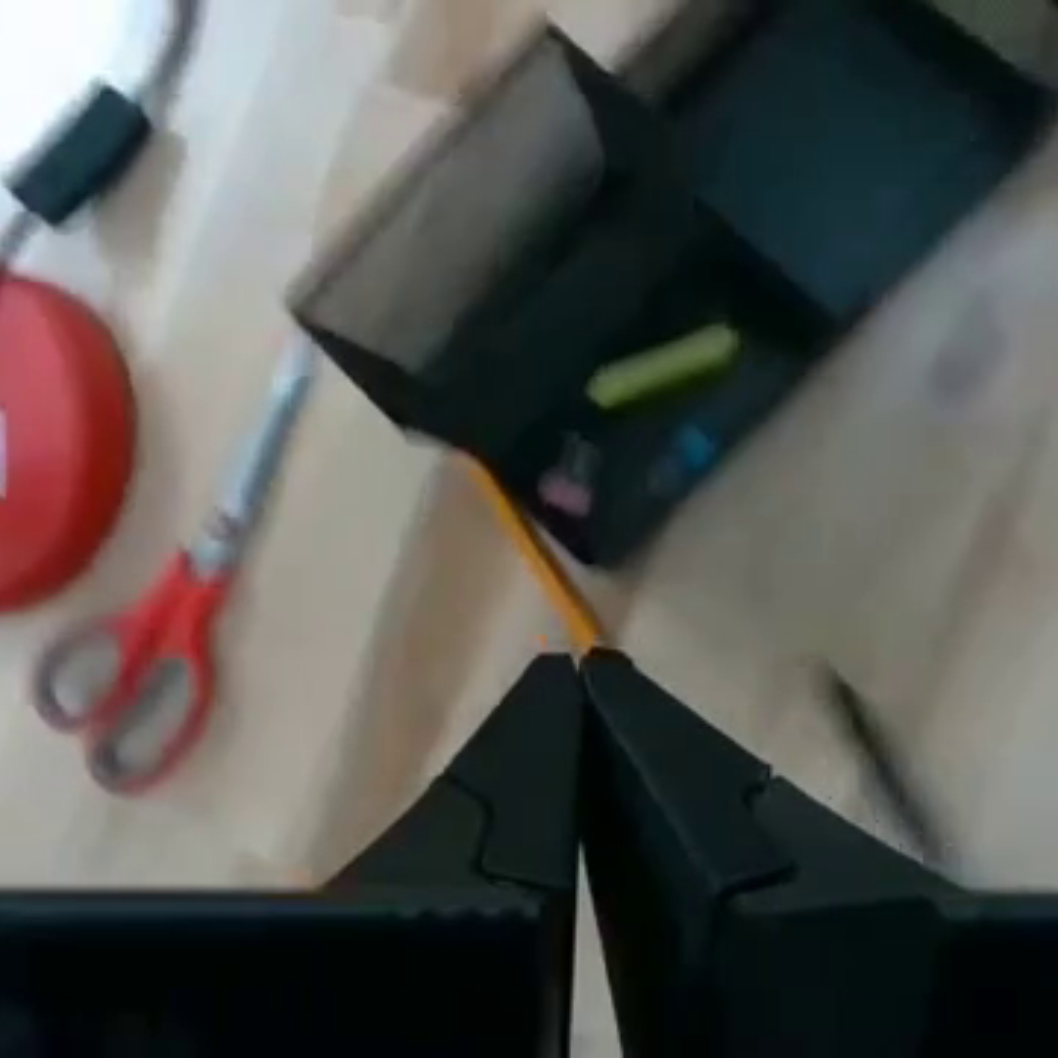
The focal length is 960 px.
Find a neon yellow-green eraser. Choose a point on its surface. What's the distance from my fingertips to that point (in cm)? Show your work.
Where the fingertips would meet: pixel (594, 703), depth ≈ 11.0 cm
Neon yellow-green eraser: pixel (697, 354), depth ≈ 30.7 cm
Ahead = object depth - fingertip depth = 30.7 - 11.0 = 19.7 cm
Right of the fingertips ≈ 5.2 cm
Down from the fingertips ≈ -7.8 cm
Total distance = sqrt(ahead^2 + right^2 + down^2) = sqrt(19.7^2 + 5.2^2 + (-7.8)^2) = 21.8 cm
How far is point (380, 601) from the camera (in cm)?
35.8
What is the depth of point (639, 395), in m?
0.32
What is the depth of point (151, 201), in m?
0.39
